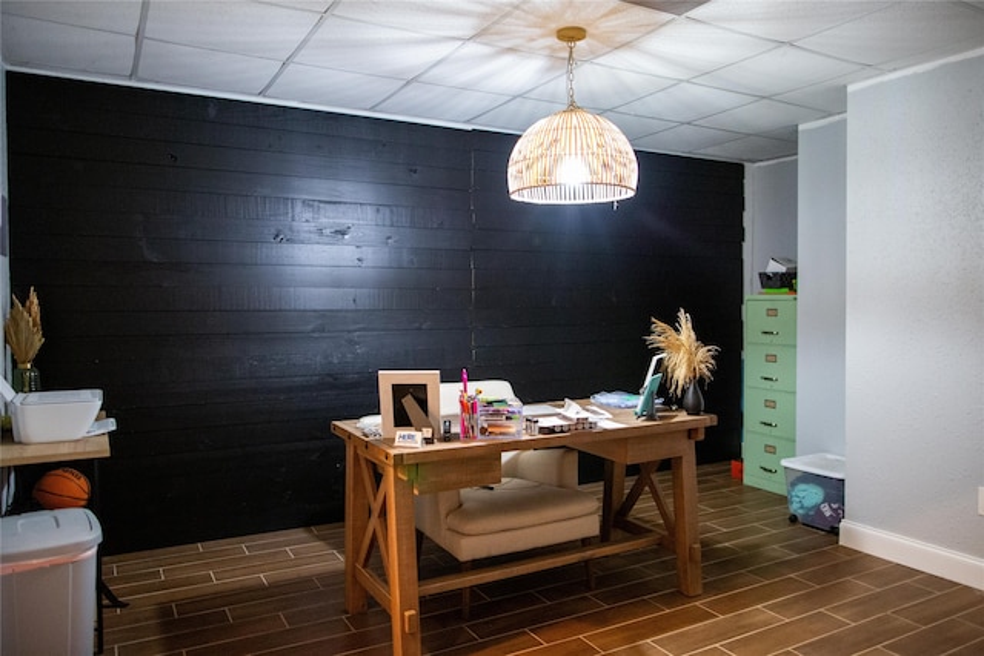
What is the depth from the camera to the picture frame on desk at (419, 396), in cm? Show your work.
Opposite edges: (393, 369), (393, 438)
Actual size across the line of sight ≈ 26.8 cm
Apparent size = 438 − 369 = 69 px
Focal length ≈ 720 px
Distance = focal length × actual size ÷ apparent size = 720 × 26.8 ÷ 69 = 279.7 cm
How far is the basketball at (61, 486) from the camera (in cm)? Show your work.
Opposite edges: (32, 490), (91, 490)
Actual size across the line of sight ≈ 23.3 cm
Apparent size = 91 − 32 = 59 px
Distance = focal length × actual size ÷ apparent size = 720 × 23.3 ÷ 59 = 284.3 cm
